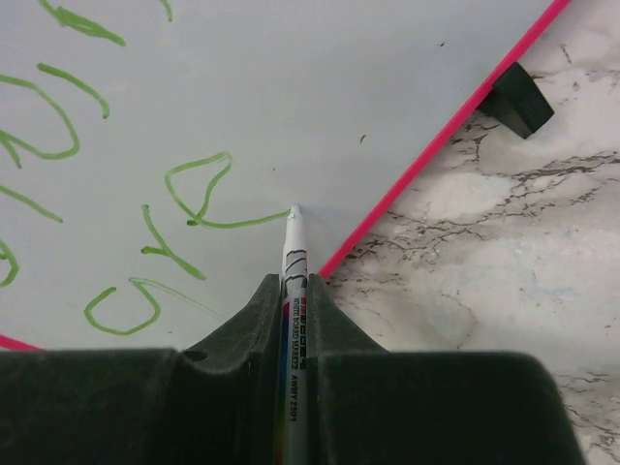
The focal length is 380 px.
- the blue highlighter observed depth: not in view
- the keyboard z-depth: no keyboard in this image
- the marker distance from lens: 6.2 inches
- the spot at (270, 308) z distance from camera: 4.3 inches
